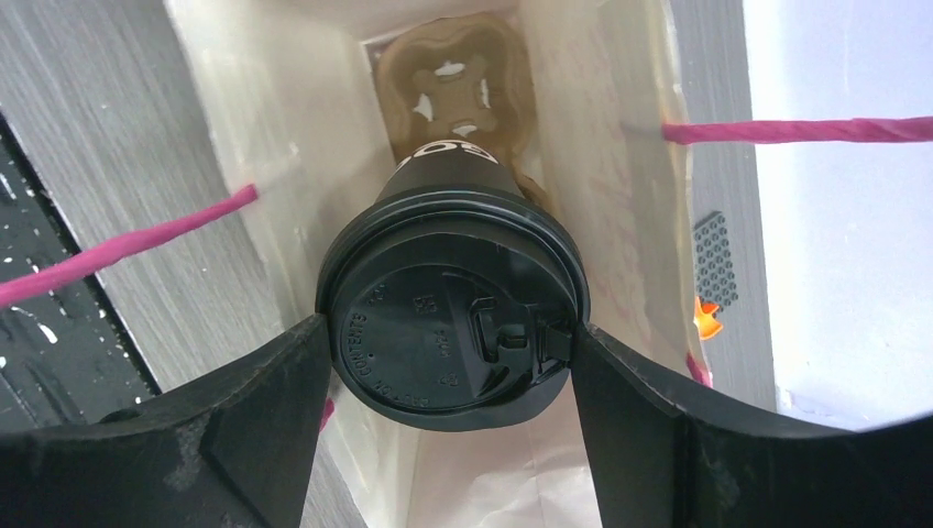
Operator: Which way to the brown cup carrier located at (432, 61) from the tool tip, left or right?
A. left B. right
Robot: A
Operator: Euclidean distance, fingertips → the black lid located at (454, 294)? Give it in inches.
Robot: 0.7in.
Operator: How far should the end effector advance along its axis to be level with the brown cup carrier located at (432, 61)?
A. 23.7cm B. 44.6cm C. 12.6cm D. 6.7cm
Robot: A
